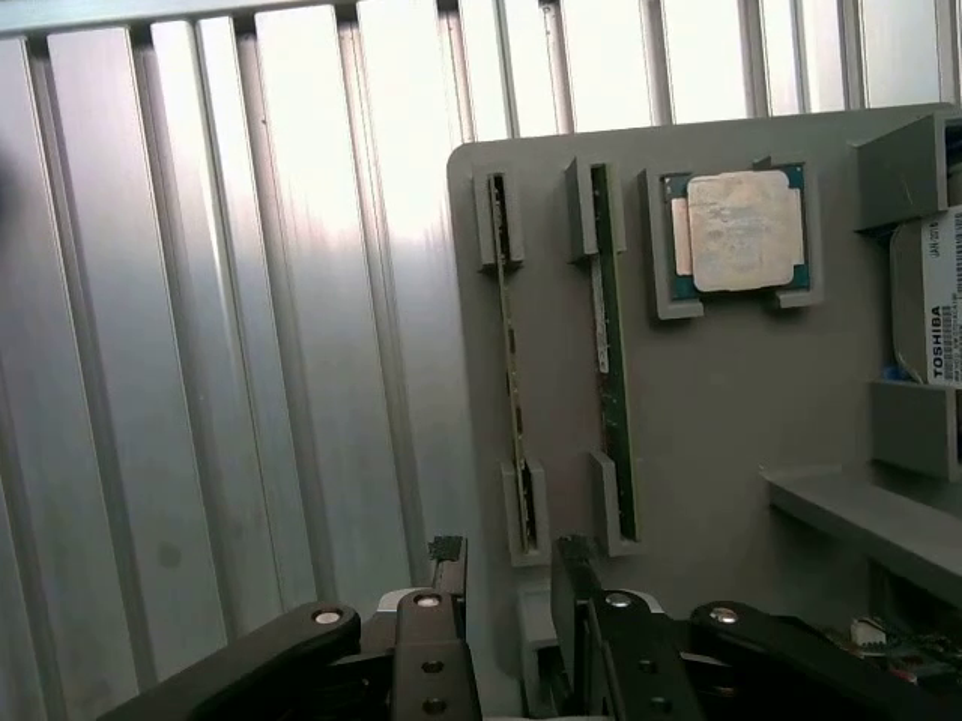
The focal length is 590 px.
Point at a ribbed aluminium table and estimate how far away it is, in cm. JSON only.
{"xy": [227, 376], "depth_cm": 24.0}
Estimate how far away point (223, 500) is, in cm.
24.3
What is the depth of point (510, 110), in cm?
23.7
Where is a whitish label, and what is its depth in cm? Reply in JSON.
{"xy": [600, 319], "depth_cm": 22.5}
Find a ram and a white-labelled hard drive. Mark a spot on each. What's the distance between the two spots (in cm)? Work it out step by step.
Ram: at (514, 376), depth ≈ 22.3 cm
White-labelled hard drive: at (929, 299), depth ≈ 21.0 cm
Offset in the image plane ≈ 15.1 cm
Depth offset = 22.3 − 21.0 = 1.3 cm
Total distance = √(offset in the image plane² + depth offset²) = √(15.1² + 1.3²) = 15.2 cm
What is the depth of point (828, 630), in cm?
23.5
